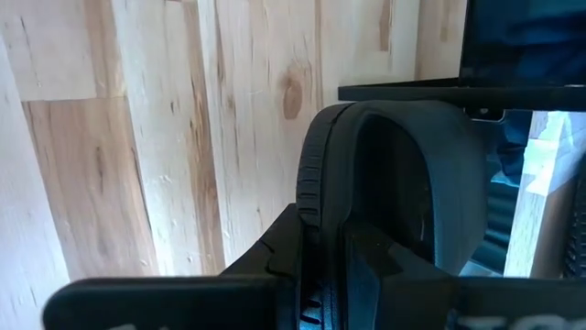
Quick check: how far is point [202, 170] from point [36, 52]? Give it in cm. approximately 10.0 cm
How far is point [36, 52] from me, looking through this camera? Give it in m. approximately 0.135 m
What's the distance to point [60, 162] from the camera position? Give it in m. approximately 0.148 m
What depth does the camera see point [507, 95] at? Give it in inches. approximately 6.2 in
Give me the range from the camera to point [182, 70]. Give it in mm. approximately 174 mm
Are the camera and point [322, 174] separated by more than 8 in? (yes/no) no
